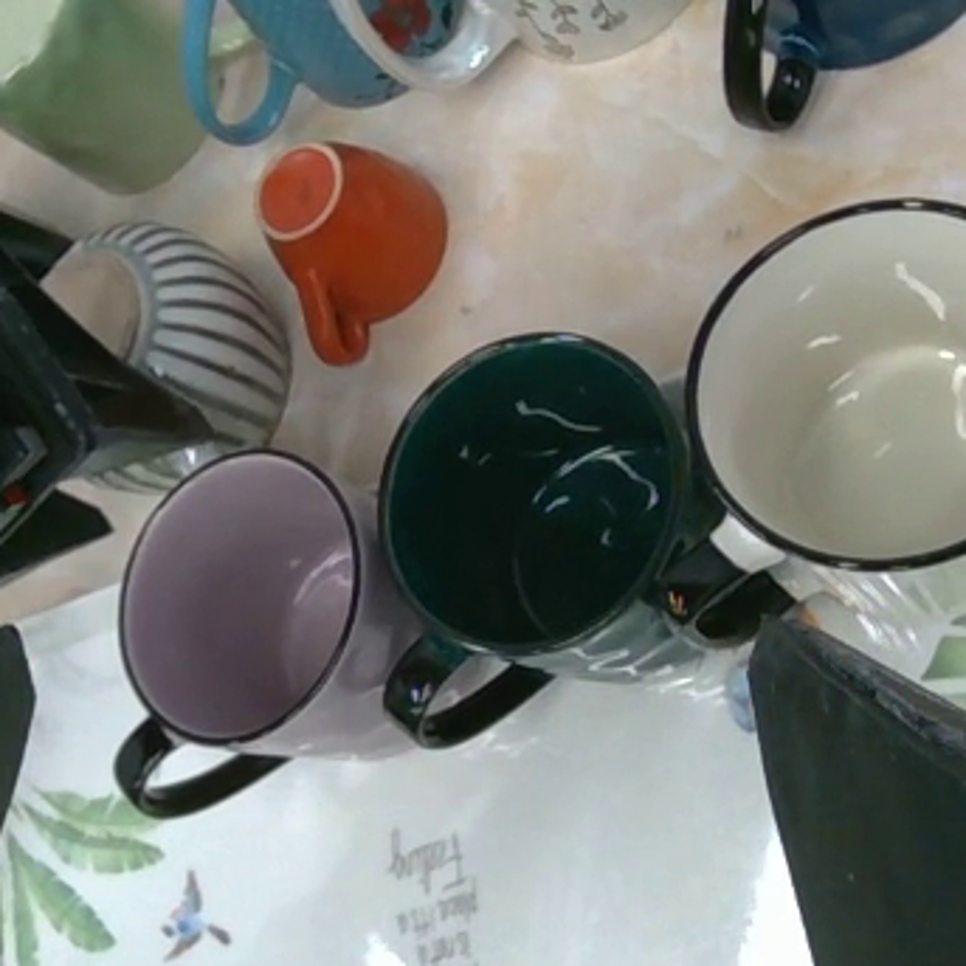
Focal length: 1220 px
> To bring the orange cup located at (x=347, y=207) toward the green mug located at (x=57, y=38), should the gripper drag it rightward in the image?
no
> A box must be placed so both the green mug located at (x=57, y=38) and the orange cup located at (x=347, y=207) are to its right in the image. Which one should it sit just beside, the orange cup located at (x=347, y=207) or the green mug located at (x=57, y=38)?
the green mug
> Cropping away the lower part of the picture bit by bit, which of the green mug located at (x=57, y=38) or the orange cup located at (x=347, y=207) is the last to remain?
the green mug
